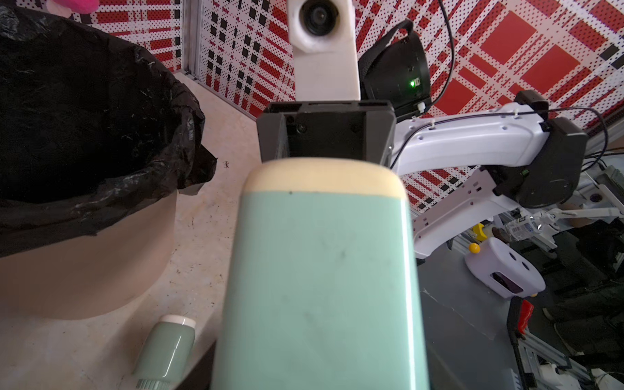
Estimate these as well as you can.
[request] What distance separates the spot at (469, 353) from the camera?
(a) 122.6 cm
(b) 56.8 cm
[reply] (b) 56.8 cm
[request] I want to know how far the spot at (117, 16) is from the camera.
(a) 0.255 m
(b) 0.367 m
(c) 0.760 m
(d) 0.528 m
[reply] (d) 0.528 m
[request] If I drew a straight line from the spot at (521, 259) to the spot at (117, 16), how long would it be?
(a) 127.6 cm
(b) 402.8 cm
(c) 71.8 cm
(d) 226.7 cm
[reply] (a) 127.6 cm
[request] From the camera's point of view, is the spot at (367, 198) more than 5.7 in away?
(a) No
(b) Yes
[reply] (a) No
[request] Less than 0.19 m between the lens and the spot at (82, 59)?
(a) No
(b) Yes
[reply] (a) No
